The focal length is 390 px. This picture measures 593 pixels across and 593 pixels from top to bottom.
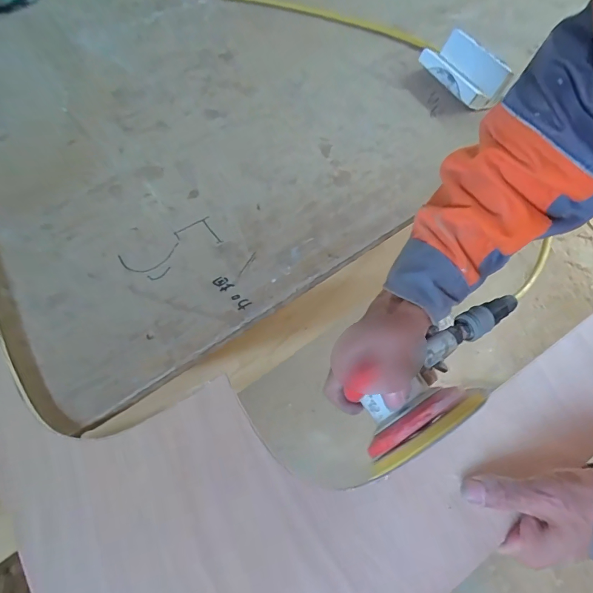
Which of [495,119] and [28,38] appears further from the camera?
[28,38]

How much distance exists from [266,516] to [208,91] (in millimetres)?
585

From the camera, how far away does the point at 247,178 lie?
50.4 cm

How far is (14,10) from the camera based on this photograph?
2.457ft

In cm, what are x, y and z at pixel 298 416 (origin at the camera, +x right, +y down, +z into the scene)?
(0.9, 36.9, 116.6)

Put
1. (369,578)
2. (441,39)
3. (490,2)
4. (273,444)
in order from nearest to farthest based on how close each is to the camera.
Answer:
(369,578)
(441,39)
(490,2)
(273,444)

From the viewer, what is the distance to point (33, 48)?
70.1cm

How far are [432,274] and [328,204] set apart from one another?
0.194 meters

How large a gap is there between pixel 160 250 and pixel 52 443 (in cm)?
21.5

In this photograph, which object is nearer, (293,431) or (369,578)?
(369,578)

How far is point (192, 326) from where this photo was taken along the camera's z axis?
395 millimetres

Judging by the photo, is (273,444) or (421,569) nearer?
(421,569)

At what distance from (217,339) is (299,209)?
186 mm

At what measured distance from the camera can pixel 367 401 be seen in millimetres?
323

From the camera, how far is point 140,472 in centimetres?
31.8

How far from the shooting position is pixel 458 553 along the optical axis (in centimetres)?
28.3

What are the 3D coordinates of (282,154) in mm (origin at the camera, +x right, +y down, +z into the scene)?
(-17, -189, 532)

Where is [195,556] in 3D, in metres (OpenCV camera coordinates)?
(-0.076, 0.198, 0.287)

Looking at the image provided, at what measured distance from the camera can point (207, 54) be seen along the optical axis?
2.146 ft

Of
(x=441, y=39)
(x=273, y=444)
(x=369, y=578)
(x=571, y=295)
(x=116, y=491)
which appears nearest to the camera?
(x=369, y=578)

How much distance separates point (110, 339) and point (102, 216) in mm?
172

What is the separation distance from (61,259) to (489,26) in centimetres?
78.8

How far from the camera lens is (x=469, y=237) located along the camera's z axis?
0.316 meters
